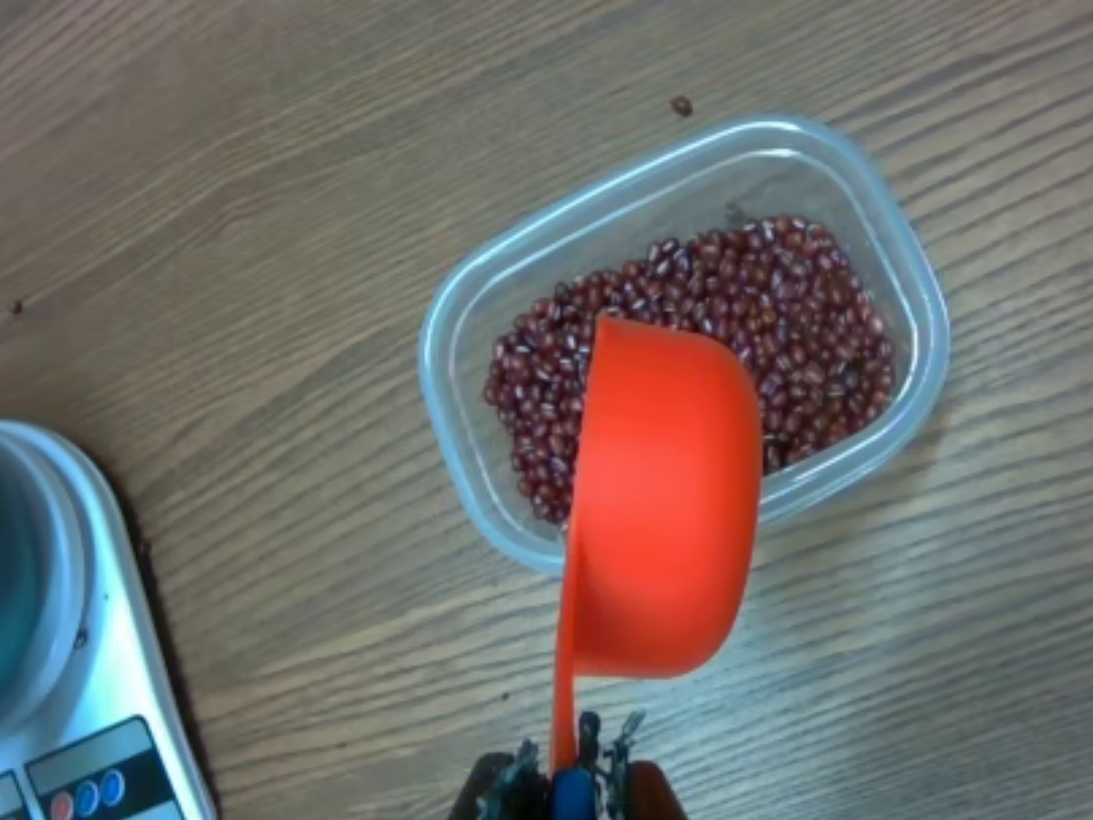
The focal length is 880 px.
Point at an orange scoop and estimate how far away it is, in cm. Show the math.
Pixel: (669, 461)
Opposite edges: (569, 542), (747, 564)
Size in pixels = √((747 - 569)² + (564 - 542)²) = 179 px
True size ≈ 2.6 cm
Distance = focal length · true size / size in pixels = 880 · 2.6 / 179 = 12.8 cm
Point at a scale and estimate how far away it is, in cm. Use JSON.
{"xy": [60, 783], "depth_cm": 37.6}
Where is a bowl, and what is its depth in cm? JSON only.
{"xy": [772, 163], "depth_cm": 27.8}
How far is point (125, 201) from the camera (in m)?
0.424
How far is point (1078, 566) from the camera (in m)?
0.300
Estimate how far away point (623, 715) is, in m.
0.336
